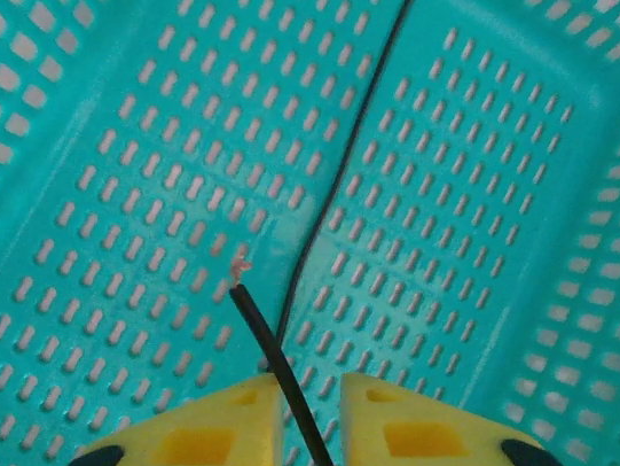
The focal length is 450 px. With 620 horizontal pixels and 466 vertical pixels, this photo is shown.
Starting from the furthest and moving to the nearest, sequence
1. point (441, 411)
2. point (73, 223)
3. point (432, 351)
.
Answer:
1. point (432, 351)
2. point (73, 223)
3. point (441, 411)

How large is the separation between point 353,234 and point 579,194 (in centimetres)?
10.1

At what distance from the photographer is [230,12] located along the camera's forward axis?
0.171 meters

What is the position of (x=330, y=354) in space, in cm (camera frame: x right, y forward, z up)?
(0.8, 17.9, -4.8)

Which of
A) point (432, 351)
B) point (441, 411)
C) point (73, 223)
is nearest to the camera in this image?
point (441, 411)

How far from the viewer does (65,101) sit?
0.154 m

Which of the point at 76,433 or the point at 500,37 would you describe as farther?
the point at 500,37

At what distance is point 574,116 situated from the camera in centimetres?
19.8

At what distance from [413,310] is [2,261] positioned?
154 millimetres

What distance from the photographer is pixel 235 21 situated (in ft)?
0.565

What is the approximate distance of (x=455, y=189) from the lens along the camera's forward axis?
0.615ft

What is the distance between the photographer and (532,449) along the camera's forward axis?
0.208ft

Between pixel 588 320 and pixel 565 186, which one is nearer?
pixel 588 320

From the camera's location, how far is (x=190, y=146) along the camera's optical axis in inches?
6.70

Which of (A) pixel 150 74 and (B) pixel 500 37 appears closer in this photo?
(A) pixel 150 74

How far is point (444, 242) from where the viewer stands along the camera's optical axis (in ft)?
0.614

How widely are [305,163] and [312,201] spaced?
0.049 ft

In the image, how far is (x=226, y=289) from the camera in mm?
171

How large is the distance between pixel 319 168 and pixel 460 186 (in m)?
0.060

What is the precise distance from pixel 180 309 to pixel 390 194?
0.093 m

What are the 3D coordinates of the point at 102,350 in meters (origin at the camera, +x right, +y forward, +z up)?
(-0.076, 0.163, -0.043)

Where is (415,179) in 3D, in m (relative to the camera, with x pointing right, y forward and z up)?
(0.043, 0.184, 0.022)

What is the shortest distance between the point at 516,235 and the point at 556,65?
0.075 meters
